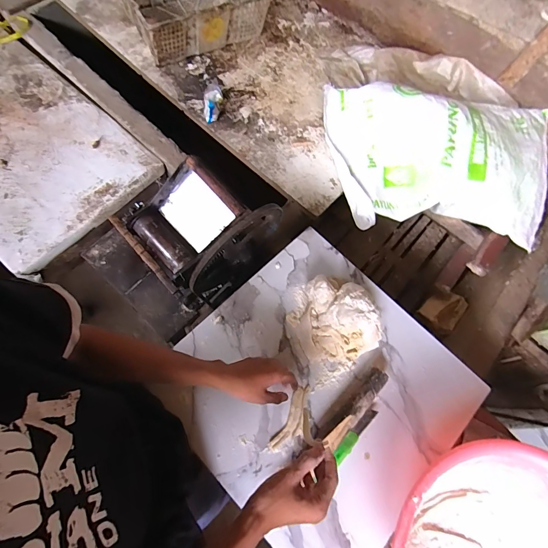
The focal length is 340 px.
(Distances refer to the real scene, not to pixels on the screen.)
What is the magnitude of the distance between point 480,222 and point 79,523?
3.732 feet

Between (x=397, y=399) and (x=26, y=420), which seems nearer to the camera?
(x=26, y=420)

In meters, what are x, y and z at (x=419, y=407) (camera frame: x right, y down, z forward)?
(0.276, 0.257, 0.689)

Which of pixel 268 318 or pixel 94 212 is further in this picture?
pixel 94 212

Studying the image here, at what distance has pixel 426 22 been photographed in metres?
1.257

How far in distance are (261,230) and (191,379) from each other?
1.200 feet

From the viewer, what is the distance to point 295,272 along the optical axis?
744 millimetres

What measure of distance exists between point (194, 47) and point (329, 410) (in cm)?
120.1

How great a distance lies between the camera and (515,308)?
41.81 inches

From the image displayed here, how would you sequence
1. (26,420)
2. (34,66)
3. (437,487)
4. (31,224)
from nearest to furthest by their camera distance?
1. (26,420)
2. (437,487)
3. (31,224)
4. (34,66)

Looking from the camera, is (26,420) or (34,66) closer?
(26,420)

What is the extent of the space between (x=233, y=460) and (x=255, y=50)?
1.307m

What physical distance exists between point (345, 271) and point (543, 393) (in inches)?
26.44

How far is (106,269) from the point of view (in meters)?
0.885

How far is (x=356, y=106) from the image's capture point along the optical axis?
3.371ft

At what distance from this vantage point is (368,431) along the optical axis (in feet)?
2.140

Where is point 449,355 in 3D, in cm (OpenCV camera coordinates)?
(35.0, 16.4, 72.7)

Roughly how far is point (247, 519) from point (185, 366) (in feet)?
0.682

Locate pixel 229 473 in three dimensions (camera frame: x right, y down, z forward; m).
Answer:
(-0.080, 0.345, 0.589)

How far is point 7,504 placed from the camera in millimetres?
208

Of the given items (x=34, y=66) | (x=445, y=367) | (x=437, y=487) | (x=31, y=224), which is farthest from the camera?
(x=34, y=66)

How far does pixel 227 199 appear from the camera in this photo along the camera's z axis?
2.192 ft

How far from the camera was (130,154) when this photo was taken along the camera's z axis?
102.6 centimetres
